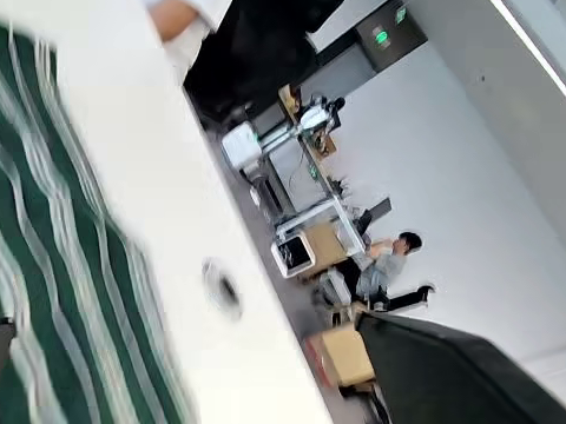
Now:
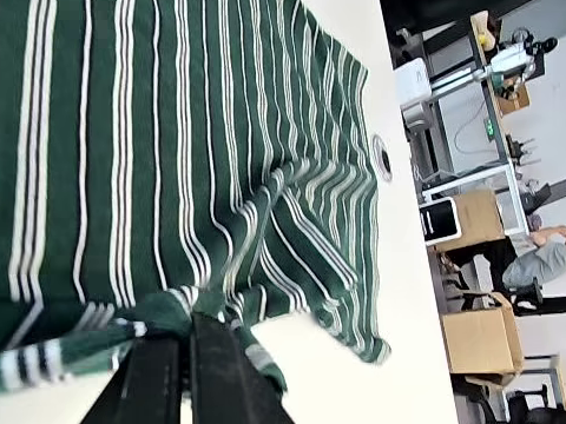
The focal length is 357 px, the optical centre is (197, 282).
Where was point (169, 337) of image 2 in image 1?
on the gripper
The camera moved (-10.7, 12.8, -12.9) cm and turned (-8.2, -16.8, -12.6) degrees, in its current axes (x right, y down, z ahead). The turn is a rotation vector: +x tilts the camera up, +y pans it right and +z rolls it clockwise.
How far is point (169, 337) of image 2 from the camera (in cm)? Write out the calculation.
In image 1: it moves with the camera, so can't triangulate
Estimated depth ≈ 8.6 cm
